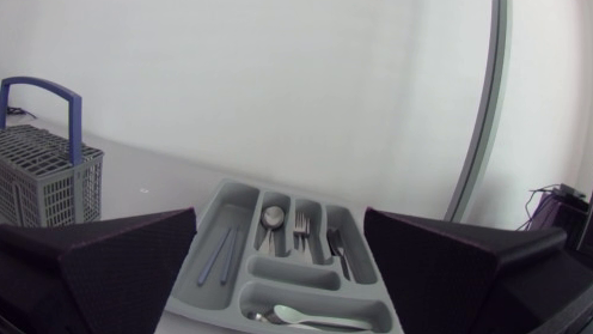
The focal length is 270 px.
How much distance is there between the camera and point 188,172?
2.288 ft

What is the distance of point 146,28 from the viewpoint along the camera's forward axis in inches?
26.34

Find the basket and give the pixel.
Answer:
(37, 171)

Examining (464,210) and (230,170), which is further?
(230,170)

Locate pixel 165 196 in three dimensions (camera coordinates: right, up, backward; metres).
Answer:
(-0.273, -0.067, -0.523)

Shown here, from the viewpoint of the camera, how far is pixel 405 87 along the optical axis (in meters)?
0.792

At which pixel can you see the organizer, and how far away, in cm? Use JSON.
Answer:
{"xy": [281, 268], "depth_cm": 35.4}

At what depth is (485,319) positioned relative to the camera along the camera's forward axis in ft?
0.132

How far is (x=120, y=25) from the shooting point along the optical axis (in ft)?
2.143

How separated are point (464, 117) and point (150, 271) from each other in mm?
1028

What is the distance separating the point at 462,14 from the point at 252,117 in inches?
32.87

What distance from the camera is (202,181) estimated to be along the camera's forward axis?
66.6 centimetres

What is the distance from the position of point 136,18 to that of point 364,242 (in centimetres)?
88.0

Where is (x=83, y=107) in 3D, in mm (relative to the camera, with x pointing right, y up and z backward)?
(-732, 191, -707)

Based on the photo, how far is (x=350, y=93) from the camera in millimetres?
783

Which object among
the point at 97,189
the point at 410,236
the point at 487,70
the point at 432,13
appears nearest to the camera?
the point at 410,236

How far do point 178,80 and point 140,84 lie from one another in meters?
0.133

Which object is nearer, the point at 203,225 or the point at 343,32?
the point at 203,225

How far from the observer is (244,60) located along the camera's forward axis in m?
0.730
